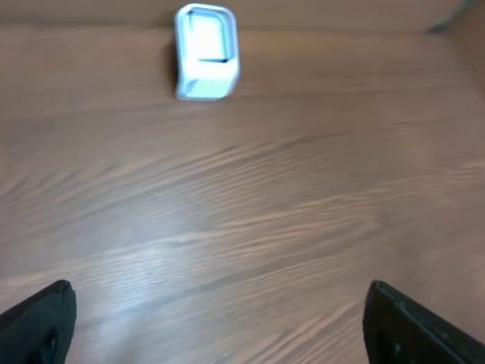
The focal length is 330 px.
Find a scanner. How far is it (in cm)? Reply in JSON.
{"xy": [207, 53], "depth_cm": 50.3}
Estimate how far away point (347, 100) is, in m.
0.668
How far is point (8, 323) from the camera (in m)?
0.067
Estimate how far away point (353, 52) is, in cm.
74.1
